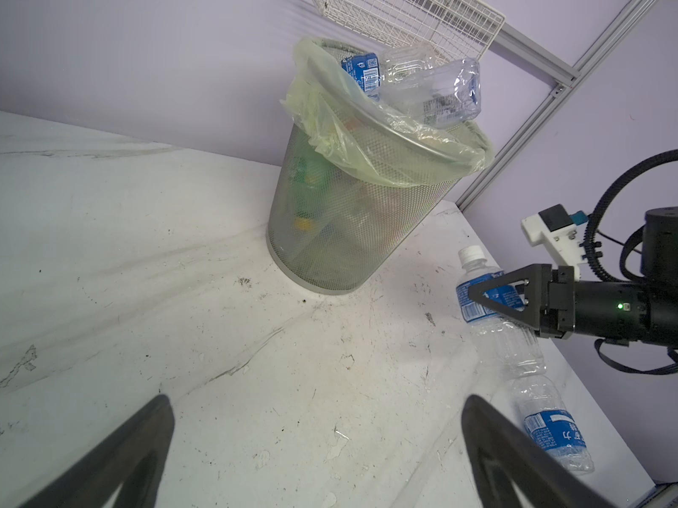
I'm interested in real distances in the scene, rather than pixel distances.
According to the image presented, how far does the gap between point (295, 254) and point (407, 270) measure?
0.282 m

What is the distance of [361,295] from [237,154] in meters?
0.410

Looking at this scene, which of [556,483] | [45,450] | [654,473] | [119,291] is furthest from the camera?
[654,473]

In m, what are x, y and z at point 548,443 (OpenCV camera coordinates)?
(0.312, 0.265, 0.456)

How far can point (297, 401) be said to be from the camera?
365mm

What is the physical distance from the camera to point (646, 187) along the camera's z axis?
63.8cm

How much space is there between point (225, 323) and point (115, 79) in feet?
1.474

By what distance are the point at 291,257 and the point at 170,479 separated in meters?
0.285

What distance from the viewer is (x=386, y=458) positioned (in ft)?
1.221

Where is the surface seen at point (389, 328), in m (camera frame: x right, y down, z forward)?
(0.085, 0.121, 0.506)

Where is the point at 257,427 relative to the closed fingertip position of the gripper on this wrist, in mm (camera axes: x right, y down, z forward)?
(-89, 139, 233)

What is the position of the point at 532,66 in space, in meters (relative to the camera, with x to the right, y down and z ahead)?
(0.448, -0.411, 0.695)

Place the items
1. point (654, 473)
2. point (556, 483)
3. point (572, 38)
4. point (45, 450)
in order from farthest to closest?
point (572, 38) > point (654, 473) > point (45, 450) > point (556, 483)

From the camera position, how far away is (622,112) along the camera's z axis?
2.211 ft

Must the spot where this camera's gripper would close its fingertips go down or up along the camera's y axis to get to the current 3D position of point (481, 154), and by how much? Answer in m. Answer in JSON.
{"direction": "up", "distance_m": 0.148}

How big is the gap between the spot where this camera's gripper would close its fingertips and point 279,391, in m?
0.299

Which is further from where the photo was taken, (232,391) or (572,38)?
(572,38)

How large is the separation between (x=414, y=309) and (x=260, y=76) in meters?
0.512

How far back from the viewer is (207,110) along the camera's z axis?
21.65 inches

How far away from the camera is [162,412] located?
0.278ft

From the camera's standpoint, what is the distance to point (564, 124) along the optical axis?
0.767 metres

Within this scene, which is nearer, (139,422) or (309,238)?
(139,422)

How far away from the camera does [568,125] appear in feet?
2.494

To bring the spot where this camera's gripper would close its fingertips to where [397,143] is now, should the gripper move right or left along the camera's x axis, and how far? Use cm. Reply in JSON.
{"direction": "right", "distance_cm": 6.3}

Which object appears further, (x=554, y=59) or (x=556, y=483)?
(x=554, y=59)

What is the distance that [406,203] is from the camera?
346mm

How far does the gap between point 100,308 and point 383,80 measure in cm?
45.6
